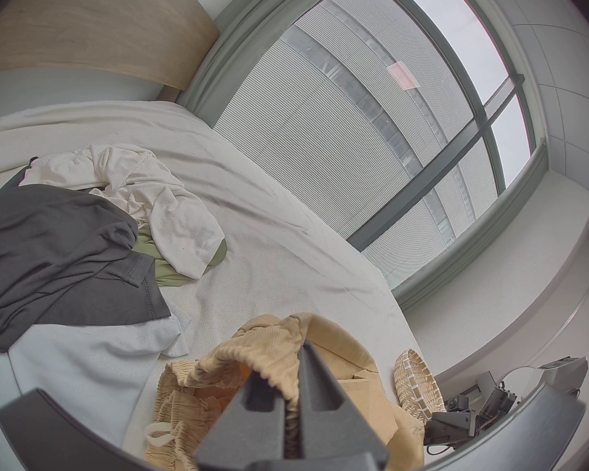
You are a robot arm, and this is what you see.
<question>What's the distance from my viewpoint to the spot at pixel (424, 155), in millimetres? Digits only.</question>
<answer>1206</answer>
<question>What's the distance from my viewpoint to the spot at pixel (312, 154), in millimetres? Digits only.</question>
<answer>1169</answer>
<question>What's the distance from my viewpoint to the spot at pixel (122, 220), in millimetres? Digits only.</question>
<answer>177</answer>
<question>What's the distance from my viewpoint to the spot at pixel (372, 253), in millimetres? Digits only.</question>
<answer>1486</answer>
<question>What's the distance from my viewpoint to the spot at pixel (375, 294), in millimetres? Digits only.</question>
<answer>906</answer>
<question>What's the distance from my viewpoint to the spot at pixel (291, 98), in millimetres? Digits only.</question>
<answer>979</answer>
